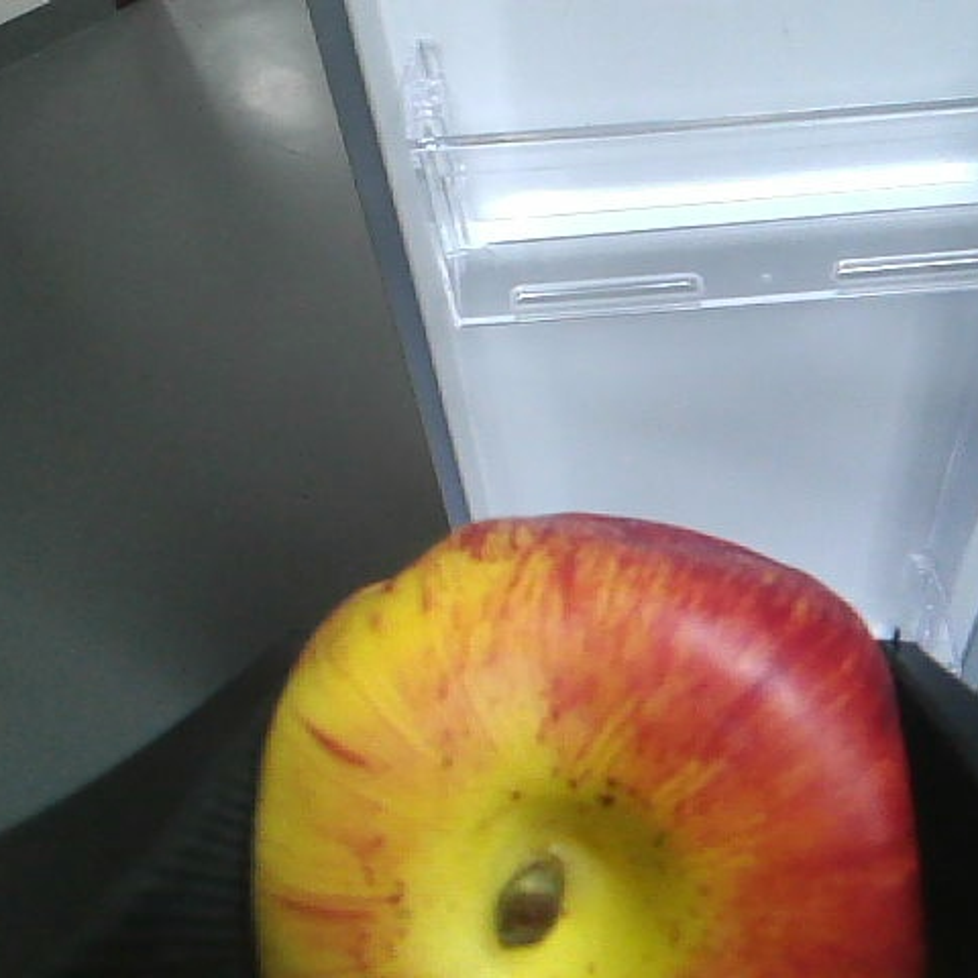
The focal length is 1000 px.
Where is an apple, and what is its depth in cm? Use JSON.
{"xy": [598, 744], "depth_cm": 8.7}
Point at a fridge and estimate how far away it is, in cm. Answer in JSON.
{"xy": [834, 286], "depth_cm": 42.5}
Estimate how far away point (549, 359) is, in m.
0.540
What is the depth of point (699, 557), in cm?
9.8
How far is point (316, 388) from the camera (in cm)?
207.0
